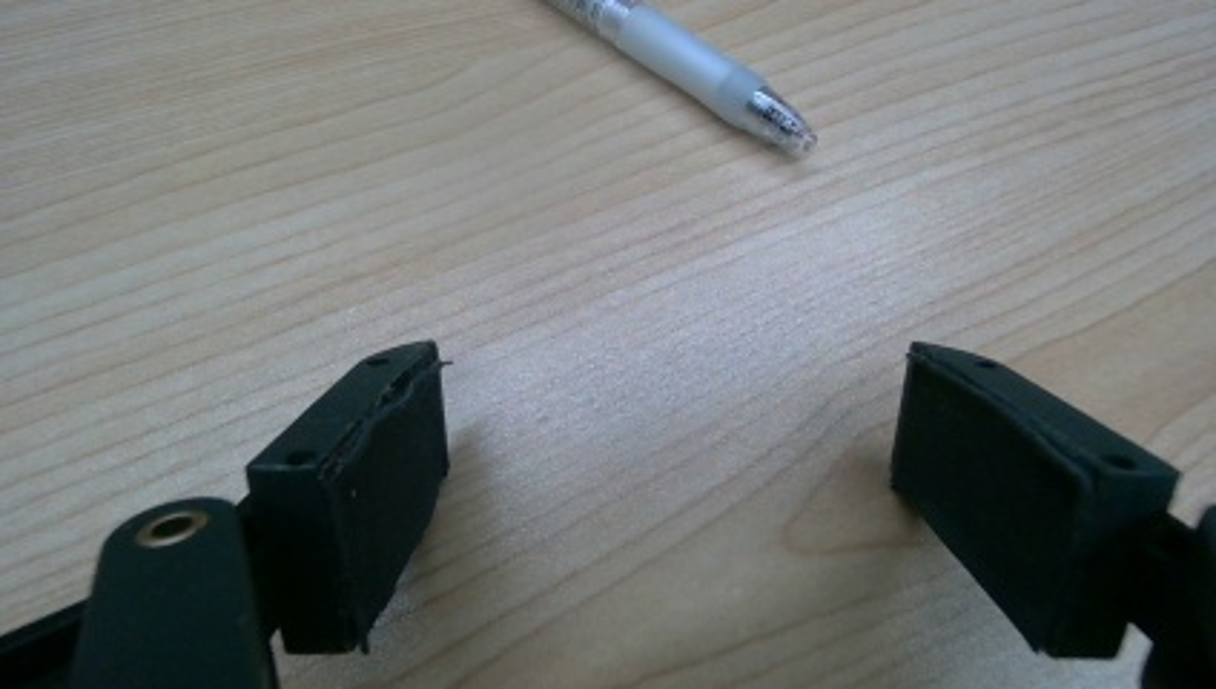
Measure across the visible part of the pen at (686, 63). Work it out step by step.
Actual span: about 1.1 cm
Edges: (674, 83), (701, 42)
Apparent span = sqrt((701 - 674)^2 + (83 - 42)^2) = 49 px
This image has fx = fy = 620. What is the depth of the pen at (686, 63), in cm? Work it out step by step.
Depth = focal length * actual span / apparent span = 620 * 1.1 / 49 = 13.9 cm
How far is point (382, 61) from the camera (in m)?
0.155
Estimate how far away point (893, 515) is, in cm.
10.1
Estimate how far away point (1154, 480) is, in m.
0.058
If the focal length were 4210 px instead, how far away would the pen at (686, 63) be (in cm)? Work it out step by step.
Depth = focal length * actual span / apparent span = 4210 * 1.1 / 49 = 94.5 cm
